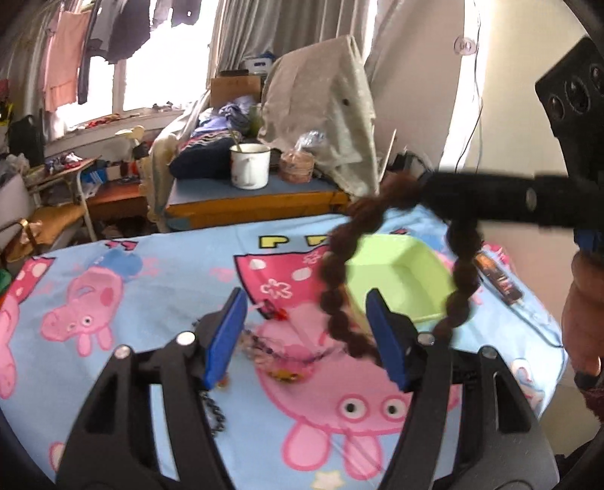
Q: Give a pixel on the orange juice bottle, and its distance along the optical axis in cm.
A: No orange juice bottle in this image
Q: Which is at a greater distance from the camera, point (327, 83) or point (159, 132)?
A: point (159, 132)
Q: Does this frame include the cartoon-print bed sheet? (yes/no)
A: Yes
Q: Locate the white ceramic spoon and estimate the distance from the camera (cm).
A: Not visible
